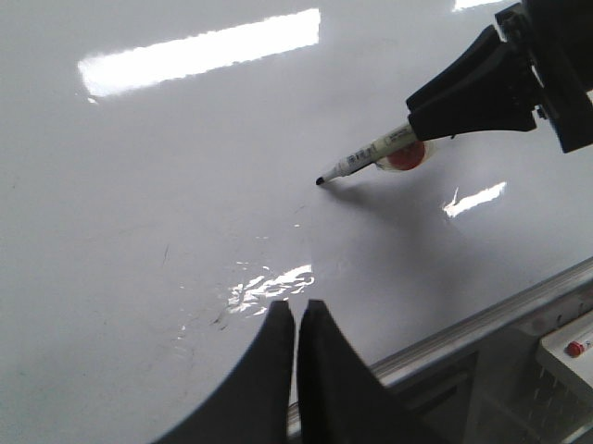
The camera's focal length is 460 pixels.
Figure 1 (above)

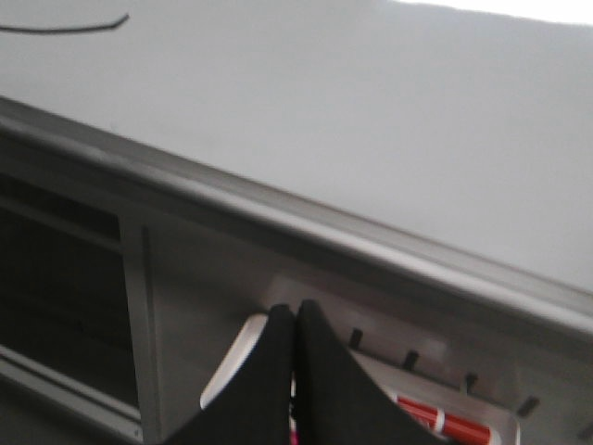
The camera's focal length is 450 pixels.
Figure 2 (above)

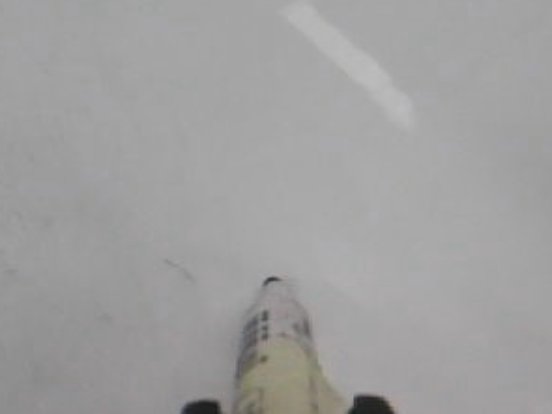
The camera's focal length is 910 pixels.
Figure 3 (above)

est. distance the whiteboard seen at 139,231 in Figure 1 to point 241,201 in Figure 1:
2.9 inches
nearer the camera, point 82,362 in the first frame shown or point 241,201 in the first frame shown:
point 82,362 in the first frame shown
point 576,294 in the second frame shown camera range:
8.1 inches
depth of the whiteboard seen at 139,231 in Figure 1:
12.0 inches
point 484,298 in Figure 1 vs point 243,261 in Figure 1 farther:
point 484,298 in Figure 1
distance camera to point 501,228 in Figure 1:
16.2 inches
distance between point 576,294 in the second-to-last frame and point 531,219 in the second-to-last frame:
1.5 inches
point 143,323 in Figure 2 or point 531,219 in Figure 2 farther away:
point 143,323 in Figure 2
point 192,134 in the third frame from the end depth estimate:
13.0 inches
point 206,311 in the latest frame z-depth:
8.6 inches
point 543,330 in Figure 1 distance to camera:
21.2 inches
